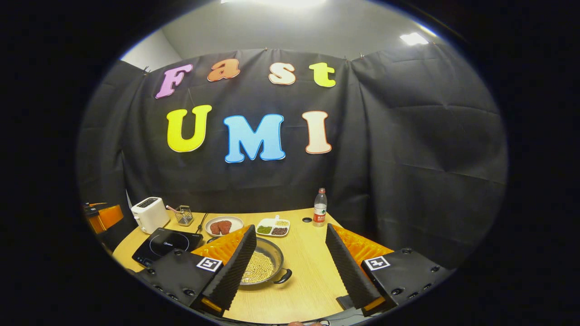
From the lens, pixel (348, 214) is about 0.934 m away.
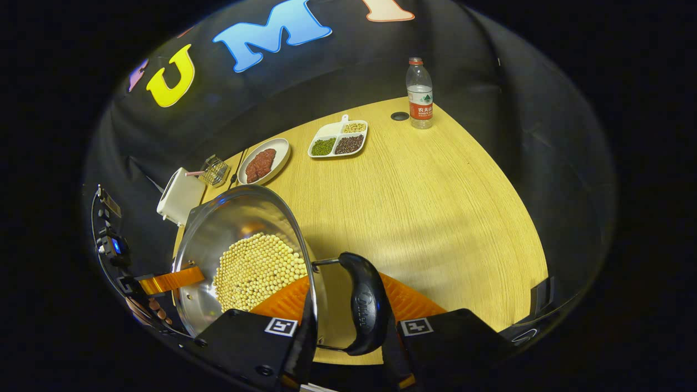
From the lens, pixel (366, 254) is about 0.274 m away.
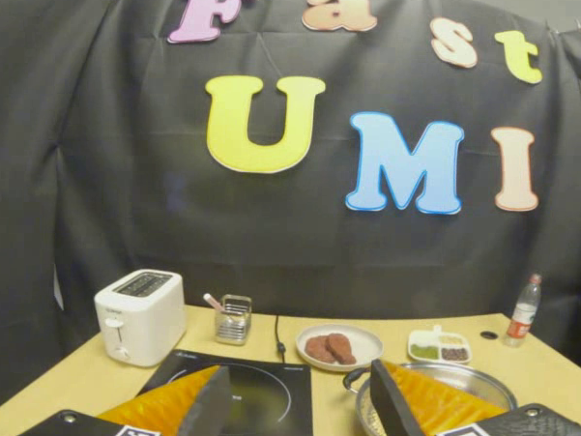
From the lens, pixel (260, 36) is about 0.864 m away.
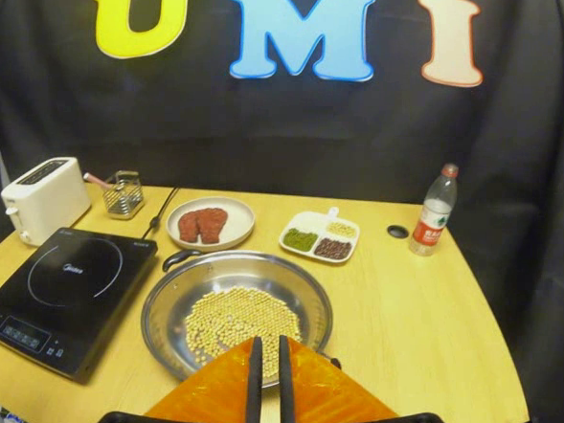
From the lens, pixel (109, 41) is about 0.600 m away.
